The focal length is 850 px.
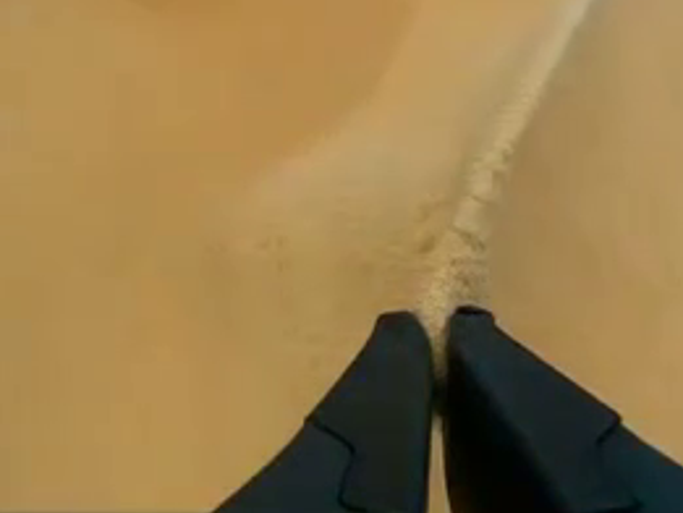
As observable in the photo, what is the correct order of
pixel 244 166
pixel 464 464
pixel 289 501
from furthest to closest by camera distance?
pixel 244 166 → pixel 464 464 → pixel 289 501

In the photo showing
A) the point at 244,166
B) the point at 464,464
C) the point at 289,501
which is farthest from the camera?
the point at 244,166

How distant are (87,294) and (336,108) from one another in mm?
117

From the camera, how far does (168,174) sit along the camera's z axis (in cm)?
32.5

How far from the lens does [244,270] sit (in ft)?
0.99

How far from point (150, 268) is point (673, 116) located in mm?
239

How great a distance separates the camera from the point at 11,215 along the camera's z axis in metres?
0.32

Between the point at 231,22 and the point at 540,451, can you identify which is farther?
the point at 231,22

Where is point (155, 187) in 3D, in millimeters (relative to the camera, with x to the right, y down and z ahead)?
(-71, -27, 323)

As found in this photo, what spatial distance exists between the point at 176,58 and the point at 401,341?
27.9 centimetres

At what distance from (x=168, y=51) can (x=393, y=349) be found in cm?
28.5

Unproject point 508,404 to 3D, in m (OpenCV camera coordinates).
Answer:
(0.015, 0.013, 0.079)

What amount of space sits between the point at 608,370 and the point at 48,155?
0.751ft

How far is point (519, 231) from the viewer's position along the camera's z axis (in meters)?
0.34

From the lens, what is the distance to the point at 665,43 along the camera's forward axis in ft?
1.31

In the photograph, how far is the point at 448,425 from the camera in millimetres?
91

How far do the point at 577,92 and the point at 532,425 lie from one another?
331mm

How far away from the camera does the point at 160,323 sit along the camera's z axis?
0.981 feet

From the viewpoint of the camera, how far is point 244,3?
0.35m

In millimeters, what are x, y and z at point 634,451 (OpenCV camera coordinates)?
(24, 16, 70)

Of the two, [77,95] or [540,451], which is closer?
[540,451]

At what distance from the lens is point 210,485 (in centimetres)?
27.0
